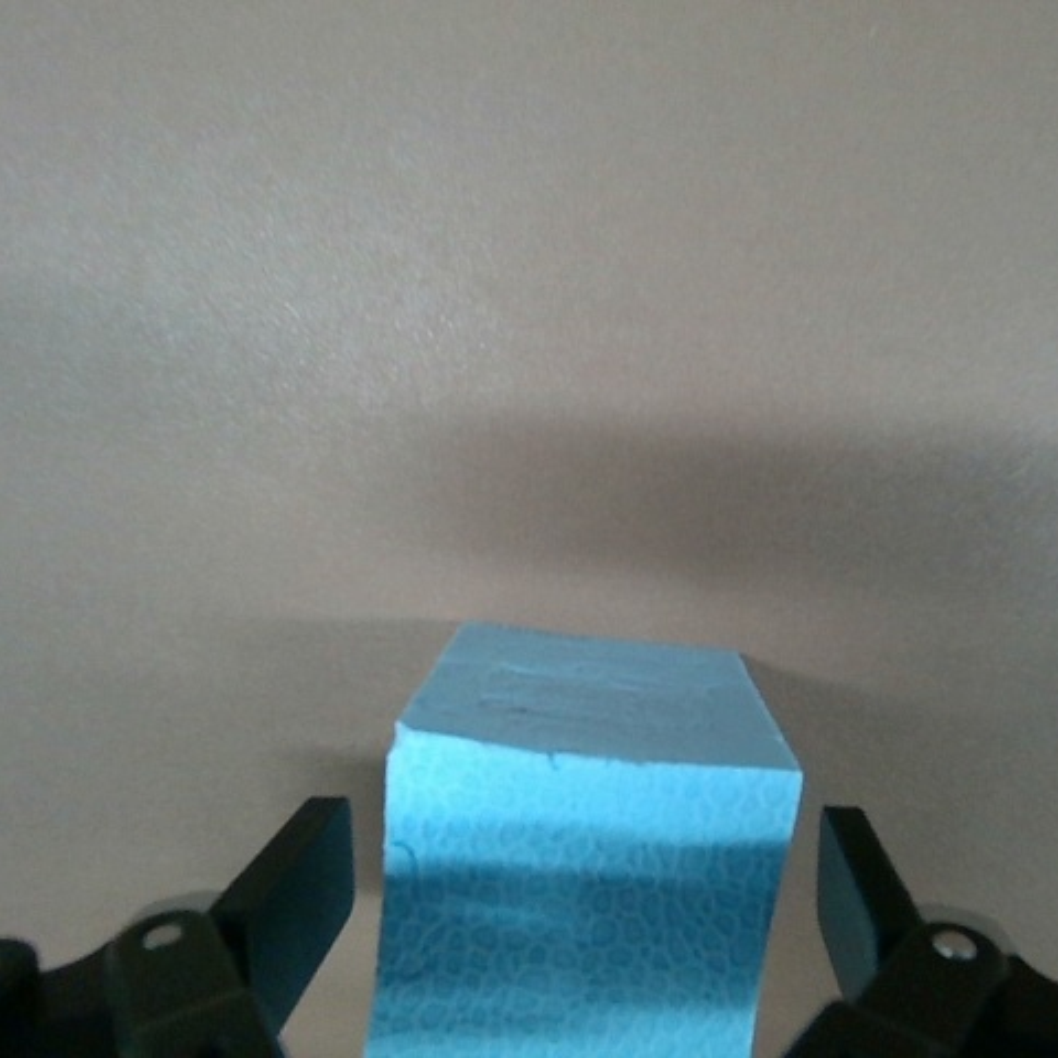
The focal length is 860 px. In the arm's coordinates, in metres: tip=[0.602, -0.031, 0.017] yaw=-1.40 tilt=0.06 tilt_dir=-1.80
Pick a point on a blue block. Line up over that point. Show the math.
Blue block: pixel (591, 880)
Where the gripper would land: (585, 861)
Gap right in the image ≈ 0.001 m
Gap up in the image ≈ 0.020 m, ignoring height (the point only appears below the landing spot because of the viewpoint)
Image right, in the arm's axes = (cos(yaw), sin(yaw)) = (cos(-1.40), sin(-1.40)) = (0.170, -0.985)
Image up, in the arm's axes = (-sin(yaw), cos(yaw)) = (0.985, 0.170)
Move = gap right × image right + gap up × image up = 0.001 × (0.170, -0.985) + 0.020 × (0.985, 0.170) = (0.020, 0.002) m
Target = tip + move = (0.602, -0.031) + (0.020, 0.002) = (0.622, -0.029) m
Distance to move = √(0.020² + 0.002²) = 0.02010 m
Already lined up (within 0.02 m)? 0.02010 ≥ 0.02, so no
